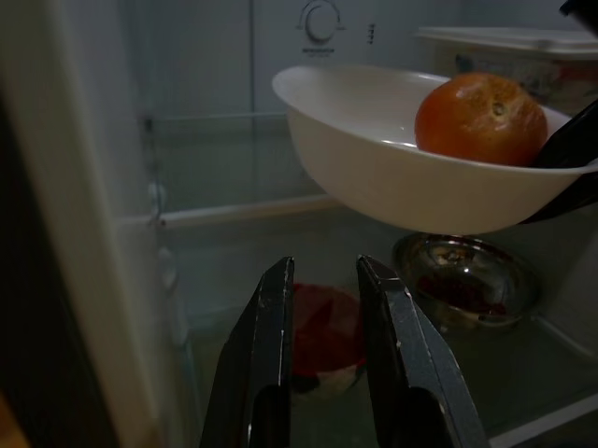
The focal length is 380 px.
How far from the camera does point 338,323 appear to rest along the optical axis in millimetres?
420

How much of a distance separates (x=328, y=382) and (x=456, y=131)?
234 mm

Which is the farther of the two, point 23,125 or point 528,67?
point 528,67

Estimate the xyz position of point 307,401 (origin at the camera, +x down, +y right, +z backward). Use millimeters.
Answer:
(166, 3, -349)

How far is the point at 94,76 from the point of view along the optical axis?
0.100m

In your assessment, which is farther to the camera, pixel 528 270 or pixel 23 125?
pixel 528 270

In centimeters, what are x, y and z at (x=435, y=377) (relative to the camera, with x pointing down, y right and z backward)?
(2.7, 2.3, -6.6)

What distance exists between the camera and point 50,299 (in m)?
0.098

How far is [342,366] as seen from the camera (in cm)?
36.3

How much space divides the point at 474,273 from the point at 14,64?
1.693ft

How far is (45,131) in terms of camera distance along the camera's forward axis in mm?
82

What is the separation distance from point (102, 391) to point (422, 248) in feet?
1.457

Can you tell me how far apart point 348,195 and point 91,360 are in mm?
130

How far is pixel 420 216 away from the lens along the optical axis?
0.178m

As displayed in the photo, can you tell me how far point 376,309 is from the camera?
3.32 inches

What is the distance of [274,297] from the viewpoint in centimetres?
8.5

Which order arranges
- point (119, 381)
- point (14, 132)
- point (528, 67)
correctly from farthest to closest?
point (528, 67) → point (119, 381) → point (14, 132)
